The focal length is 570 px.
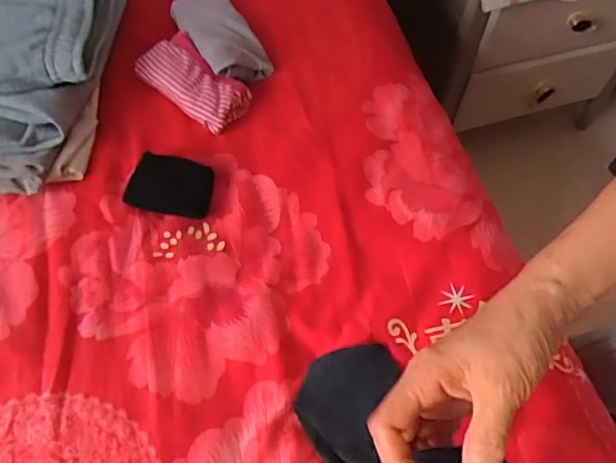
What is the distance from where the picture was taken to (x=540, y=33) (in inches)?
41.15

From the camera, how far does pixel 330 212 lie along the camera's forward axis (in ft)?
1.980

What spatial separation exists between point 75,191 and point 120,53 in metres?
0.216

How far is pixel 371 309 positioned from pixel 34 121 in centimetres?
40.0

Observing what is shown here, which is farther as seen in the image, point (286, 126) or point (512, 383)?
point (286, 126)

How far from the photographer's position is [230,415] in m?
0.503

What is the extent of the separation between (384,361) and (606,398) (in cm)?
34.5

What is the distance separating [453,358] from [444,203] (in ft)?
1.069

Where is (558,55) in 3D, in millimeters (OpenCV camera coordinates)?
(488, -342, 1109)

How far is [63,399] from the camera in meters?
0.496

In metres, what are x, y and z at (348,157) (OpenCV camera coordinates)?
(0.045, -0.083, 0.634)

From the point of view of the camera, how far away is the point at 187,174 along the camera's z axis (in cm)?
60.8

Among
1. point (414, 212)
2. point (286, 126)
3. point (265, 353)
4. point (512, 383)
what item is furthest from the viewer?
point (286, 126)

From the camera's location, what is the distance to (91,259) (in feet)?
1.861

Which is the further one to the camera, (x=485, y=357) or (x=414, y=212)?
(x=414, y=212)

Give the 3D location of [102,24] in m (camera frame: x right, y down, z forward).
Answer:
(-0.247, -0.248, 0.684)

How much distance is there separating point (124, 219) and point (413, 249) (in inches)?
11.79

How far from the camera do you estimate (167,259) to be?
22.52 inches

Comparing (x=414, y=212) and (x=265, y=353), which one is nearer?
(x=265, y=353)

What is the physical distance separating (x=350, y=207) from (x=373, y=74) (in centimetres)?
20.4

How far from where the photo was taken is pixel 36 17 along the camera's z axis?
64.4cm

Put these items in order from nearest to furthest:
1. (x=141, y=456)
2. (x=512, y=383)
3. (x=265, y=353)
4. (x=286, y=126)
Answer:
1. (x=512, y=383)
2. (x=141, y=456)
3. (x=265, y=353)
4. (x=286, y=126)

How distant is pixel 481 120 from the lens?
3.996ft
